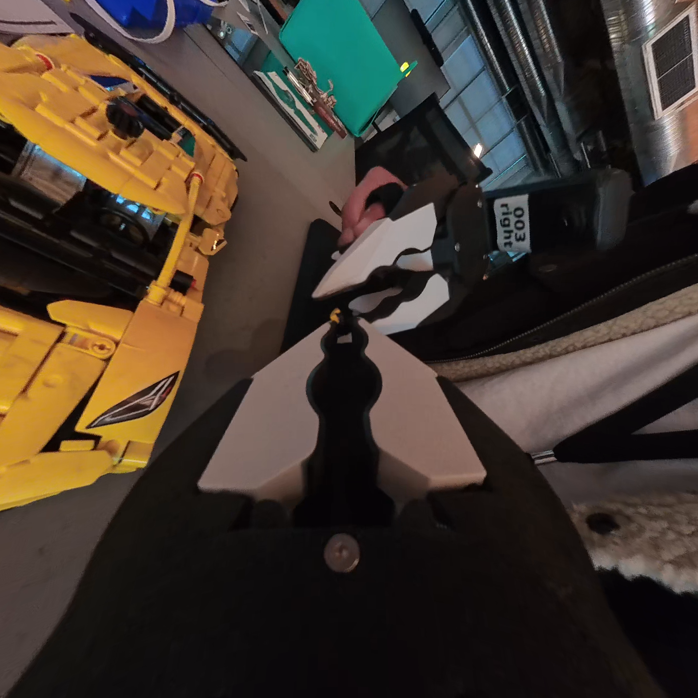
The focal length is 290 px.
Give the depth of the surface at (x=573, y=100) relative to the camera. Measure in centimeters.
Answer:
About 449.6 centimeters.
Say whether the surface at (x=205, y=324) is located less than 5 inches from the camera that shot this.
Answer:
No.
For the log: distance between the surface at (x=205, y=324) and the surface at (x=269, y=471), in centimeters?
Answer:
About 16.4 centimeters.
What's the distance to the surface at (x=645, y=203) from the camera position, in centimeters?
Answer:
About 28.9 centimeters.
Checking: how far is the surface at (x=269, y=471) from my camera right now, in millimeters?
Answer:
About 67 millimeters.
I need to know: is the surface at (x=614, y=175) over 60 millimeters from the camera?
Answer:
Yes.
